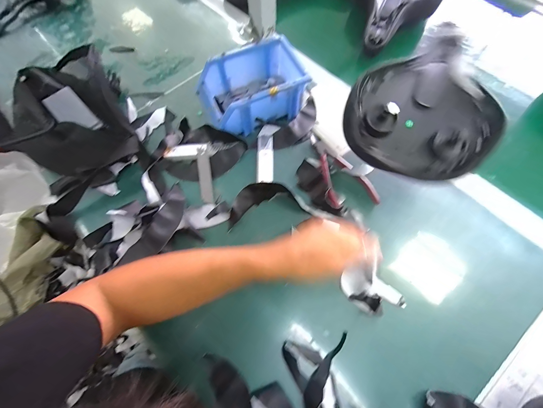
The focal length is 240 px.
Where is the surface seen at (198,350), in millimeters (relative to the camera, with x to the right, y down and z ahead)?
(-96, 193, 311)

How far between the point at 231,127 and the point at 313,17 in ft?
1.741

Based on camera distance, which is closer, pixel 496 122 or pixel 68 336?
pixel 68 336

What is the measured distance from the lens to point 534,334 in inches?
12.18

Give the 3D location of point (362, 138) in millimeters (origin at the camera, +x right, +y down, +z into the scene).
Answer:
(126, -90, 328)

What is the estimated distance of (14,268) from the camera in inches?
26.24

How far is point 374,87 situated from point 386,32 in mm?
277

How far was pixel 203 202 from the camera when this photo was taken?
1.242 feet

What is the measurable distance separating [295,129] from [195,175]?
19.3 centimetres

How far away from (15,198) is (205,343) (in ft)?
3.835

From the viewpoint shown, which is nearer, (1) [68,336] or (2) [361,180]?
(1) [68,336]

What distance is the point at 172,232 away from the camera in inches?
13.35

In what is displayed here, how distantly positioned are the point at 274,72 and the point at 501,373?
57.9cm

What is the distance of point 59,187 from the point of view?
399mm

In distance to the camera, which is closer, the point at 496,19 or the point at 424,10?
the point at 424,10

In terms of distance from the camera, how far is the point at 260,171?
1.256 feet

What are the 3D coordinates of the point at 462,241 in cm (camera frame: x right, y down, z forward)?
(28.8, 5.7, 35.6)

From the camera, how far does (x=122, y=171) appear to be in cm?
40.1

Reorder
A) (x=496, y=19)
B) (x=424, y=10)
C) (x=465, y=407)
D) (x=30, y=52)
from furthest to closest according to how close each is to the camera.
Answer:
(x=496, y=19) → (x=30, y=52) → (x=424, y=10) → (x=465, y=407)

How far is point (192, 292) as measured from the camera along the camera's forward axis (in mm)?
262

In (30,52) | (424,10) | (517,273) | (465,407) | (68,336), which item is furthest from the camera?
(30,52)

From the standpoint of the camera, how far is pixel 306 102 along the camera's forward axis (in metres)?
0.454

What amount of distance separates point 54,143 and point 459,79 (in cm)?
59.9
